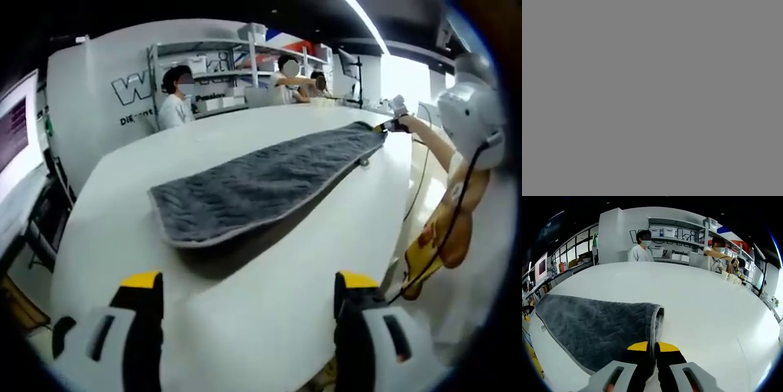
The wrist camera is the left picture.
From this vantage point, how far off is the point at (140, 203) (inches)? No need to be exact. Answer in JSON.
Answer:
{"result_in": 10}
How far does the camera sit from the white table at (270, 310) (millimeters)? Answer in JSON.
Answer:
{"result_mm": 113}
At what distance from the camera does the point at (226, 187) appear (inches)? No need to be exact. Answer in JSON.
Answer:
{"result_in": 9}
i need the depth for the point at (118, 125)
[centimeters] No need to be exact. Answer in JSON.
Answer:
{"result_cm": 170}
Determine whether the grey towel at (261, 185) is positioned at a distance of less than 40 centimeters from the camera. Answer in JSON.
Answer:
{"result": true}
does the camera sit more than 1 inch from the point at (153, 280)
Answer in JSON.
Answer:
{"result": true}
